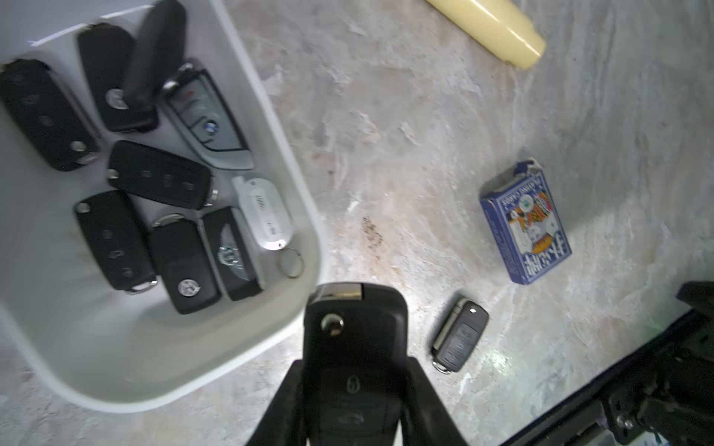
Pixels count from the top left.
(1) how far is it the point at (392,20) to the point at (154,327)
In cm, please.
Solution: 31.0
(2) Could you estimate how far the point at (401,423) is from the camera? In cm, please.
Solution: 9.3
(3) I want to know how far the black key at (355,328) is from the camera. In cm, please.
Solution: 7.3
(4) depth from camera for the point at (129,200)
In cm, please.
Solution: 18.0
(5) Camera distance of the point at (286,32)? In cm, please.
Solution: 20.0
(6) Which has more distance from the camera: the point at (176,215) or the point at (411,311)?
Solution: point at (411,311)
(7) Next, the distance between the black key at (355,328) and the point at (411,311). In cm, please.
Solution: 17.9
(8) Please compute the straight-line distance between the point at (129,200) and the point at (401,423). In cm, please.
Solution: 21.7
